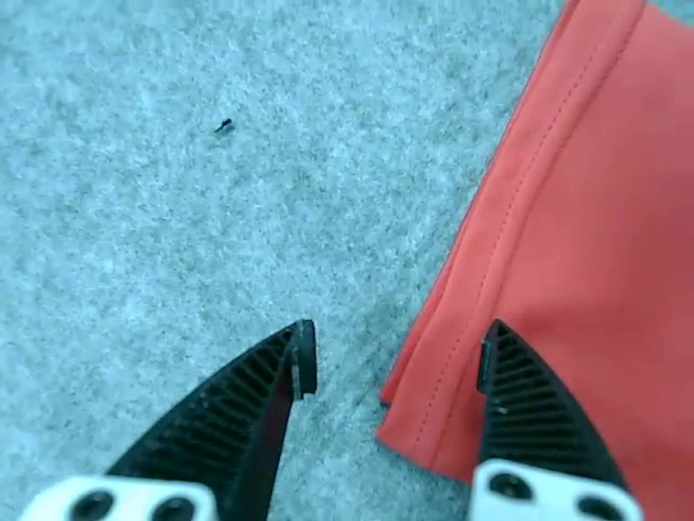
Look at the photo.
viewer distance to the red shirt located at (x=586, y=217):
15.2 centimetres.
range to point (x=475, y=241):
15.5 centimetres.
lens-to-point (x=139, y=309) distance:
16.8 centimetres.
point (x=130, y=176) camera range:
17.1 centimetres.
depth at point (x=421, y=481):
15.7 centimetres.
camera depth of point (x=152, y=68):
17.0 centimetres.
